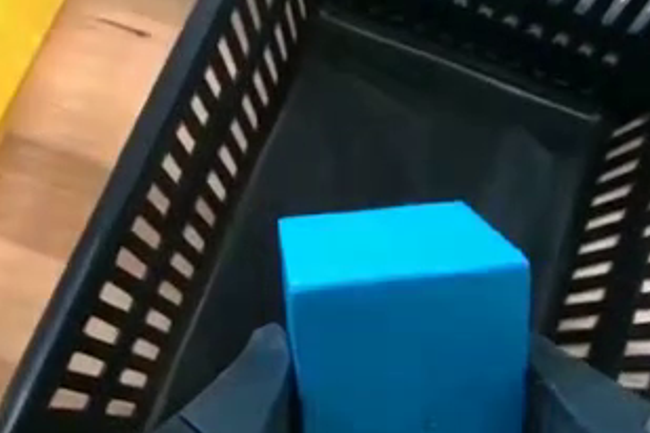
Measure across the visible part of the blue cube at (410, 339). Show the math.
Physical size ≈ 3.0 cm
Endpoints: (290, 352), (529, 328)
Apparent size = √((529 − 290)² + (352 − 328)²) = 240 px
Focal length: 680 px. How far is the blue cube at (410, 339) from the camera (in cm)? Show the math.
Depth = focal length × physical size / apparent size = 680 × 3.0 / 240 = 8.5 cm
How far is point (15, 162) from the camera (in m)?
0.18
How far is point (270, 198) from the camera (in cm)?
17.9
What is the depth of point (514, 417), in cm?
8.9
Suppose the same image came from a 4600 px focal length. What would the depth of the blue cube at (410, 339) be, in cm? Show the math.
Depth = focal length × physical size / apparent size = 4600 × 3.0 / 240 = 57.5 cm
